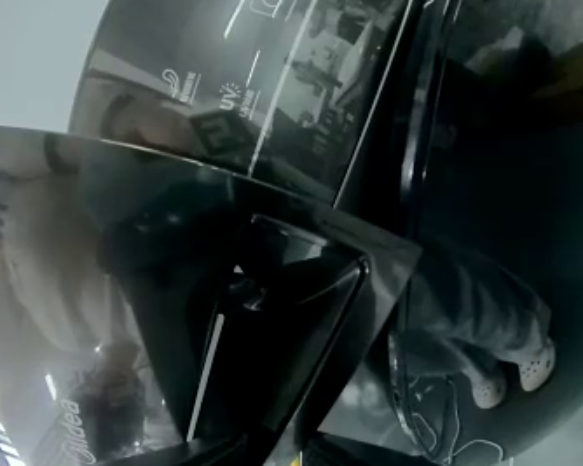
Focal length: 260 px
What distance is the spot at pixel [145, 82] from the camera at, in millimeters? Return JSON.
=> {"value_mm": 117}
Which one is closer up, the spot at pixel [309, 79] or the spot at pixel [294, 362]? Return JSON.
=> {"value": "spot at pixel [294, 362]"}
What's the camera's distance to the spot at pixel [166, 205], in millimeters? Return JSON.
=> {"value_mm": 82}
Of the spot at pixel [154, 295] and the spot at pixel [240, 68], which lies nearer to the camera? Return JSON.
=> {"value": "spot at pixel [154, 295]"}
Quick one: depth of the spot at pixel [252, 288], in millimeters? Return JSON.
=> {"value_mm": 79}
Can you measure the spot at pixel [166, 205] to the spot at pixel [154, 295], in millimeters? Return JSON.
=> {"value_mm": 31}
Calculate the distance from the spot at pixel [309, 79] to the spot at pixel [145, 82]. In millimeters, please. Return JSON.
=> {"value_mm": 78}
